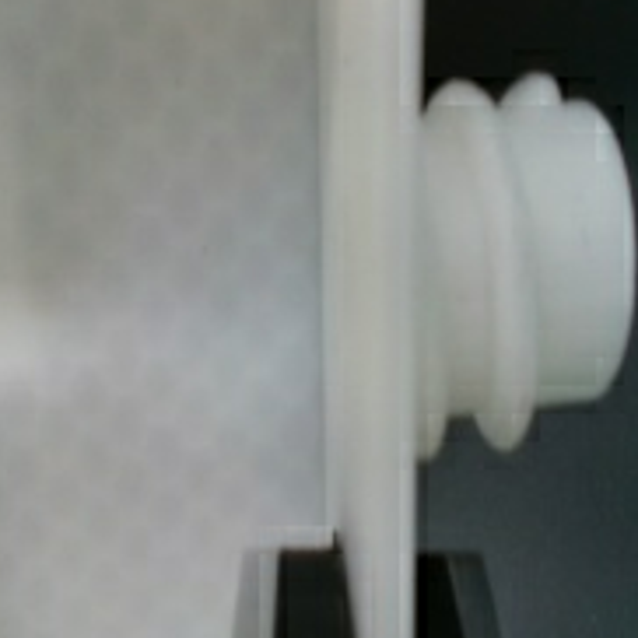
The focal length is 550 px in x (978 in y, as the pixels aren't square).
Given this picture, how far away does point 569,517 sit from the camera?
11.8cm

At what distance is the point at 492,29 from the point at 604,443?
5.5 cm

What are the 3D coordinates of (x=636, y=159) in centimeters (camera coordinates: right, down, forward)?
(6.1, -1.7, 10.6)

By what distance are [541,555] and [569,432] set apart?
0.016 meters

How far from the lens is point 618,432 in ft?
0.380

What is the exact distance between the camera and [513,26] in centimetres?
9.9

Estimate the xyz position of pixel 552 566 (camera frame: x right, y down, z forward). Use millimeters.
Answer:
(50, 30, 119)

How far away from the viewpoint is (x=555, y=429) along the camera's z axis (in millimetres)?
114

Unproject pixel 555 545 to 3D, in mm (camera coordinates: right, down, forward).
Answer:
(50, 27, 118)

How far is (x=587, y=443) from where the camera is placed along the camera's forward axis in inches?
4.54

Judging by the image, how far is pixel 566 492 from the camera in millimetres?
117

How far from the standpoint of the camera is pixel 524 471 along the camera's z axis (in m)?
0.114

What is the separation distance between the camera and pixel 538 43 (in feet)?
0.328

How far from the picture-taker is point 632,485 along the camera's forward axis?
0.389ft
